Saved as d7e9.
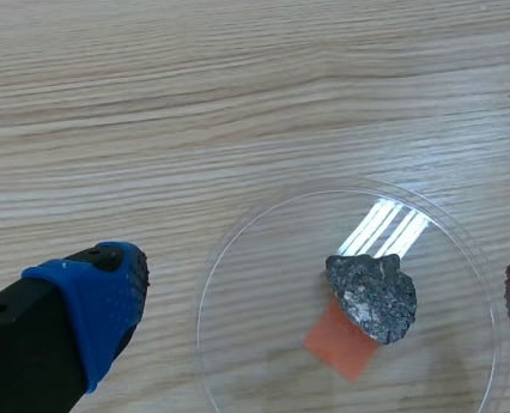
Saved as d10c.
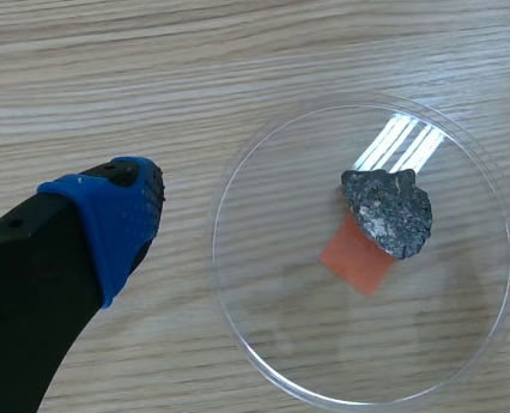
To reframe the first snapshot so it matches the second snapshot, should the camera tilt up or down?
down
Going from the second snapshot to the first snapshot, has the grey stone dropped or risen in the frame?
dropped
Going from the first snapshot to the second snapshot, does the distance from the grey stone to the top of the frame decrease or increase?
decrease
